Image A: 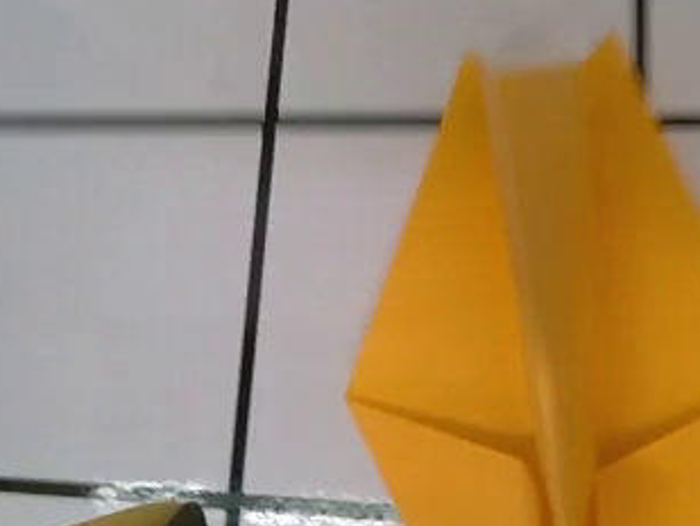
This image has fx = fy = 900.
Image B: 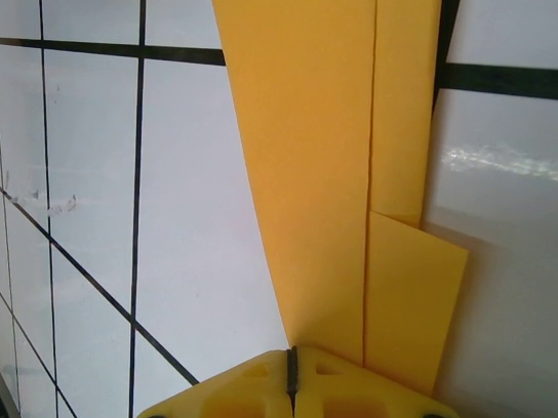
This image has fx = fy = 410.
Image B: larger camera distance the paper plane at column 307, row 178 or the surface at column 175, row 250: the surface at column 175, row 250
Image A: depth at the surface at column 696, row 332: 0.201 m
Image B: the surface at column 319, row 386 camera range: 0.071 m
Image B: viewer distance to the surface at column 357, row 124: 0.073 m
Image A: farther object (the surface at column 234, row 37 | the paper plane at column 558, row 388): the surface at column 234, row 37
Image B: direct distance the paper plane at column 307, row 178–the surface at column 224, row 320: 0.055 m
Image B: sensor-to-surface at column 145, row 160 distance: 0.139 m
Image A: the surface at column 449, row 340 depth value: 0.223 m
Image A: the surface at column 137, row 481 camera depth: 0.240 m
